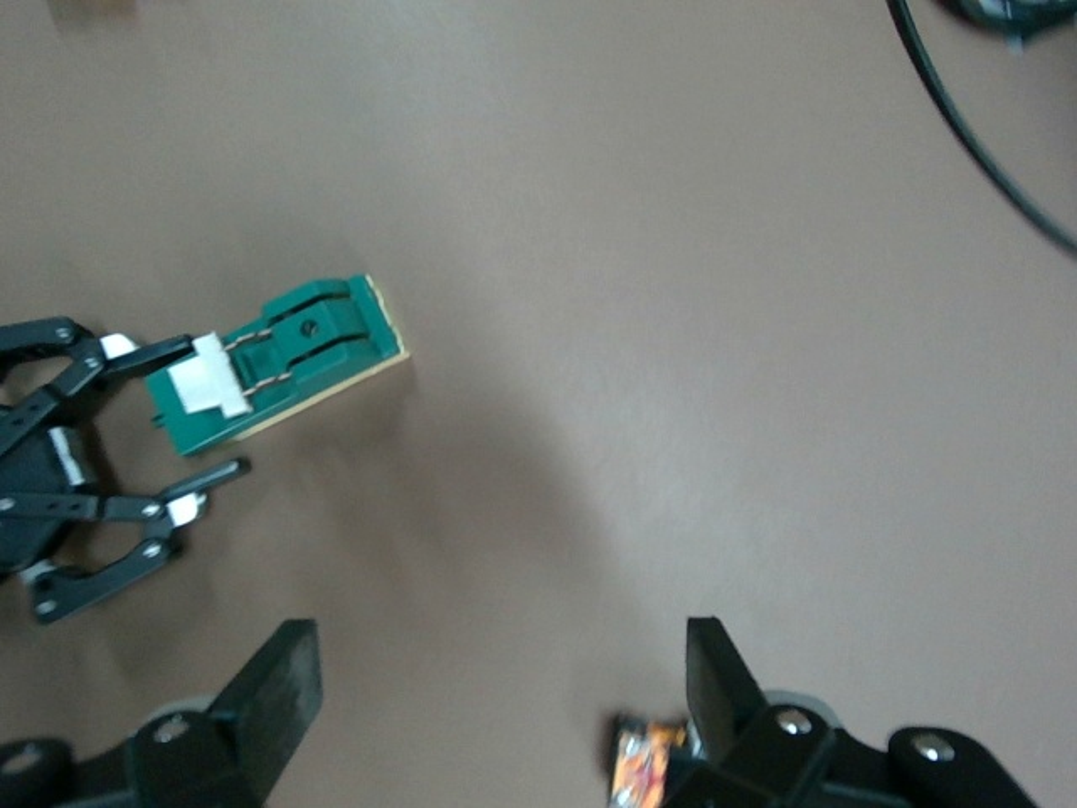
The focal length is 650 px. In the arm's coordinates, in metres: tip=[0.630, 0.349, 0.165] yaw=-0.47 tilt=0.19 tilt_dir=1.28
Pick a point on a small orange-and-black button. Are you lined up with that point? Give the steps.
Small orange-and-black button: at (647, 758)
Spot straight below the gripper: (530, 545)
Gap right in the image ≈ 0.054 m
Gap up in the image ≈ -0.096 m
Image right, in the arm's axes = (cos(yaw), sin(yaw)) = (cos(-0.47), sin(-0.47)) = (0.892, -0.453)
Image up, in the arm's axes = (-sin(yaw), cos(yaw)) = (0.453, 0.892)
Move = gap right × image right + gap up × image up = 0.054 × (0.892, -0.453) + (-0.096) × (0.453, 0.892) = (0.005, -0.110) m
Target = tip + move = (0.630, 0.349) + (0.005, -0.110) = (0.635, 0.239) m
Length of the move = √(0.005² + (-0.110)²) = 0.110 m
Lined up (within 0.02 m)? 0.110 ≥ 0.02, so no
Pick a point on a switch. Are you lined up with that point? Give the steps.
Switch: at (278, 366)
Spot straight below the gripper: (530, 545)
Gap right in the image ≈ -0.118 m
Gap up in the image ≈ 0.090 m
Image right, in the arm's axes = (cos(yaw), sin(yaw)) = (cos(-0.47), sin(-0.47)) = (0.892, -0.453)
Image up, in the arm's axes = (-sin(yaw), cos(yaw)) = (0.453, 0.892)
Move = gap right × image right + gap up × image up = -0.118 × (0.892, -0.453) + 0.090 × (0.453, 0.892) = (-0.064, 0.134) m
Target = tip + move = (0.630, 0.349) + (-0.064, 0.134) = (0.566, 0.483) m
Length of the move = √((-0.064)² + 0.134²) = 0.148 m
Lined up (within 0.02 m)? 0.148 ≥ 0.02, so no
